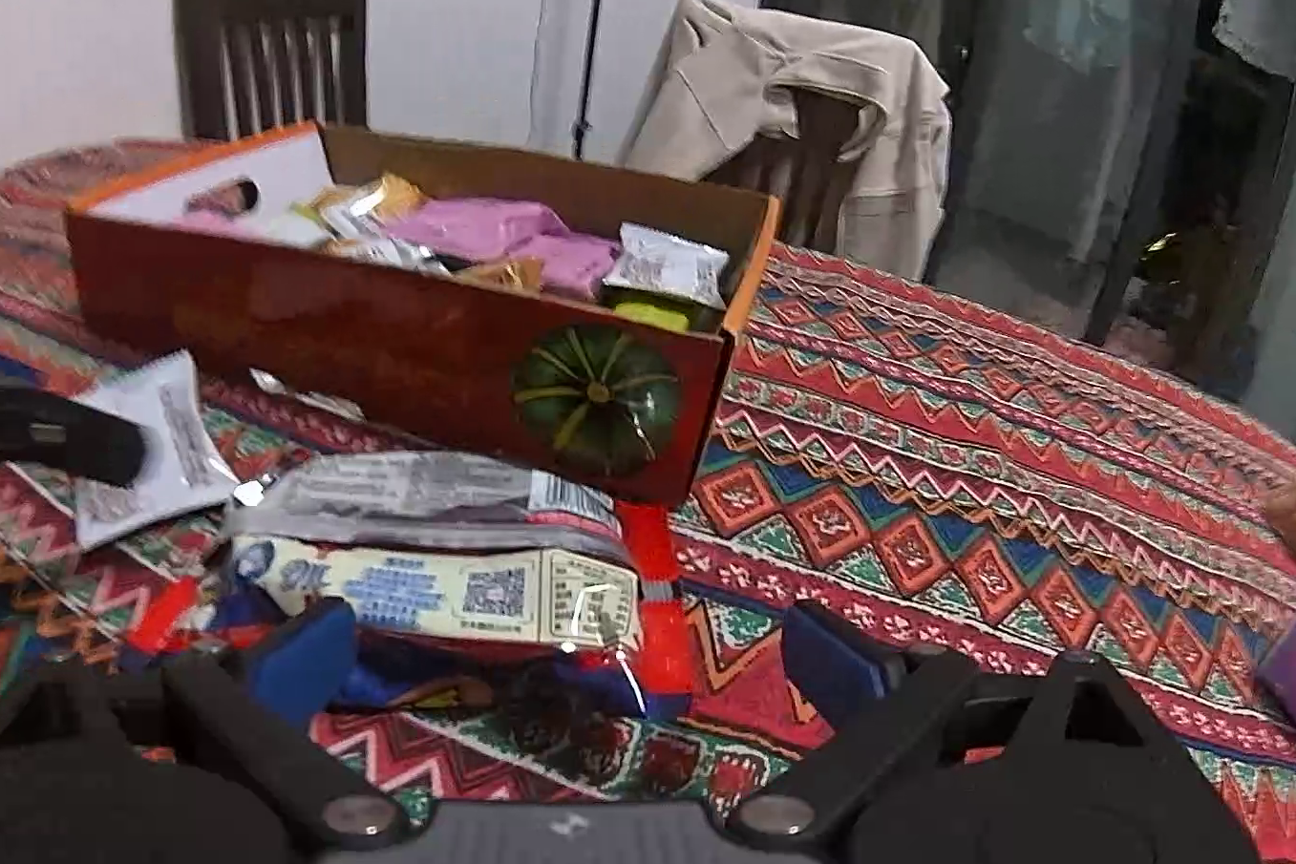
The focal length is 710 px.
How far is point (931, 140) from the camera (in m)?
0.944
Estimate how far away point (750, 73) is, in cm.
101.8
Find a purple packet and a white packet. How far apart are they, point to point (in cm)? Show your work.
Purple packet: at (482, 230), depth: about 36.9 cm
White packet: at (668, 264), depth: about 35.6 cm
Difference in the image plane: about 10.0 cm
Depth difference = 36.9 - 35.6 = 1.3 cm
Distance = sqrt(difference in the image plane^2 + depth difference^2) = sqrt(10.0^2 + 1.3^2) = 10.1 cm
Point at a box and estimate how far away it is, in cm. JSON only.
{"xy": [435, 355], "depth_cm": 24.1}
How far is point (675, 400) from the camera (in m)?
0.219
